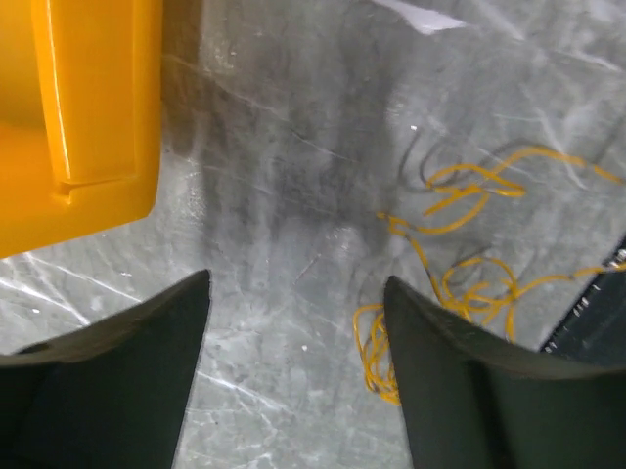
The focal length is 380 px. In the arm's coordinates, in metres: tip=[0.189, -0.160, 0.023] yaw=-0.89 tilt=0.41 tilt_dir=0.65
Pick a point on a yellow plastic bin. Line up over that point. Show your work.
Yellow plastic bin: at (81, 59)
Spot straight below the gripper: (297, 260)
Error right in the picture: about -0.047 m
Error up in the picture: about 0.080 m
Picture right, in the arm's axes = (cos(yaw), sin(yaw)) = (cos(-0.89), sin(-0.89)) = (0.629, -0.777)
Picture up, in the arm's axes = (-sin(yaw), cos(yaw)) = (0.777, 0.629)
Move = error right * picture right + error up * picture up = -0.047 * (0.629, -0.777) + 0.080 * (0.777, 0.629) = (0.033, 0.087) m
Target = tip + move = (0.189, -0.160) + (0.033, 0.087) = (0.222, -0.073) m
Distance to move = sqrt(0.033^2 + 0.087^2) = 0.093 m
Lined up already (within 0.02 m)? 0.093 >= 0.02, so no
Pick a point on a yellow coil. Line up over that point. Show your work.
Yellow coil: at (472, 303)
Spot straight below the gripper: (297, 260)
Error right in the picture: about 0.082 m
Error up in the picture: about -0.025 m
Picture right, in the arm's axes = (cos(yaw), sin(yaw)) = (cos(-0.89), sin(-0.89)) = (0.629, -0.777)
Picture up, in the arm's axes = (-sin(yaw), cos(yaw)) = (0.777, 0.629)
Move = error right * picture right + error up * picture up = 0.082 * (0.629, -0.777) + (-0.025) * (0.777, 0.629) = (0.032, -0.079) m
Target = tip + move = (0.189, -0.160) + (0.032, -0.079) = (0.221, -0.239) m
Distance to move = sqrt(0.032^2 + (-0.079)^2) = 0.085 m
Lined up already (within 0.02 m)? 0.085 >= 0.02, so no
